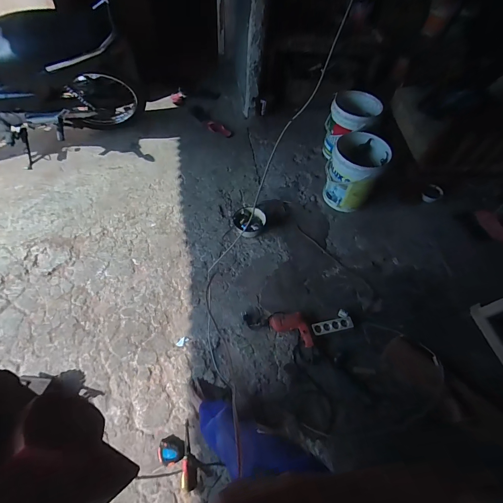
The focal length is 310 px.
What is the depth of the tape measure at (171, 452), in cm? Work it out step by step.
Edges: (171, 434), (171, 463)
Physical size ≈ 10.9 cm
Size in the image = 463 − 434 = 29 px
Distance = focal length × physical size ÷ size in the image = 310 × 10.9 ÷ 29 = 116.5 cm
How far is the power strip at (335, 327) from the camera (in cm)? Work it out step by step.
Edges: (312, 330), (352, 321)
Physical size ≈ 19.7 cm
Size in the image = √((352 − 312)² + (330 − 321)²) = 41 px
Distance = focal length × physical size ÷ size in the image = 310 × 19.7 ÷ 41 = 149.0 cm
